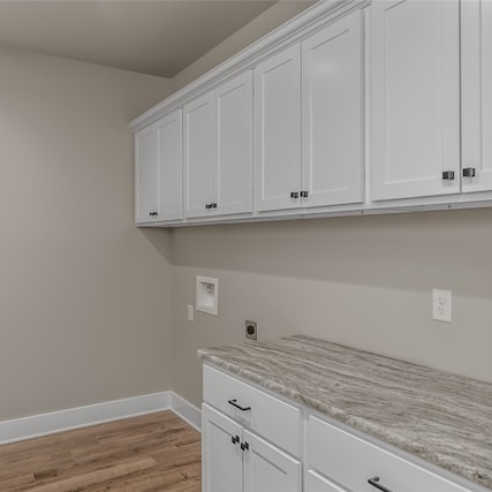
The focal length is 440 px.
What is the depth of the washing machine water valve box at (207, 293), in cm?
317.8
